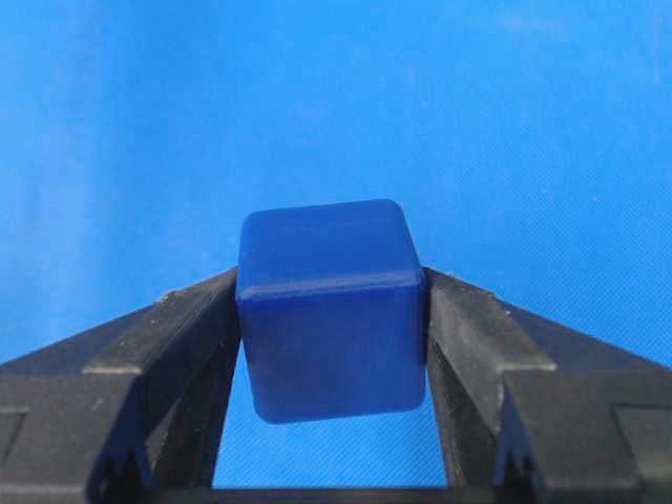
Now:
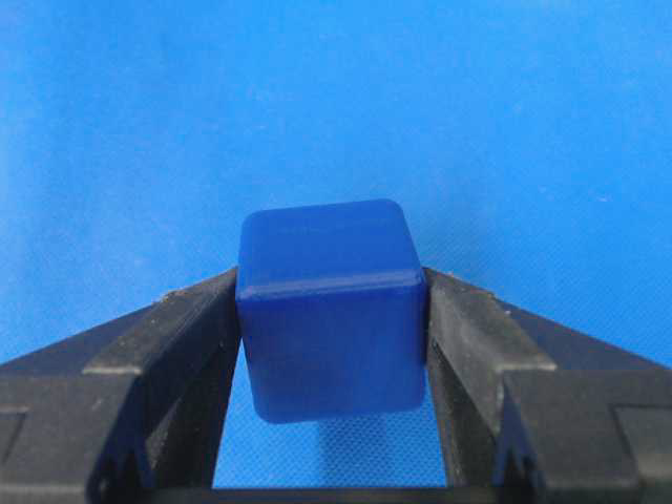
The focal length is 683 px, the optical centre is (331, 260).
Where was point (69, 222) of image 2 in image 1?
[144, 225]
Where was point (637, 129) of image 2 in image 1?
[623, 142]
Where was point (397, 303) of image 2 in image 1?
moved
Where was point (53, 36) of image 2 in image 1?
[124, 67]
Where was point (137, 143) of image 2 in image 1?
[198, 158]
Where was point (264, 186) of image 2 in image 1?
[306, 193]
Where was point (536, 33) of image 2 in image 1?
[535, 59]
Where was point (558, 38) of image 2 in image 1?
[554, 64]
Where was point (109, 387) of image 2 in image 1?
on the gripper
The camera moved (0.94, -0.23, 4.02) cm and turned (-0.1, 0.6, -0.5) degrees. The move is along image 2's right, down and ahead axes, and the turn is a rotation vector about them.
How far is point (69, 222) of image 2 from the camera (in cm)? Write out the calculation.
In image 1: (144, 225)
Lens distortion: small
With the camera's turn undone = (144, 225) rotated by (0.1, -0.6, 0.5) degrees = (137, 222)
Parallax in x = 137 - 69 = 68 px
Pixels from centre = 137 - 331 = -194 px
Depth = (focal length * move right - pixels from centre * move ahead) / parallax = (683 * 0.94 - (-194) * 4.02) / 68 = (642.02 - (-779.88)) / 68 = 1421.9 / 68 = 20.9 cm
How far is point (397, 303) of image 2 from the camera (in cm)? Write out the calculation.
In image 1: it moved, so can't triangulate
Estimated depth ≈ 13.1 cm
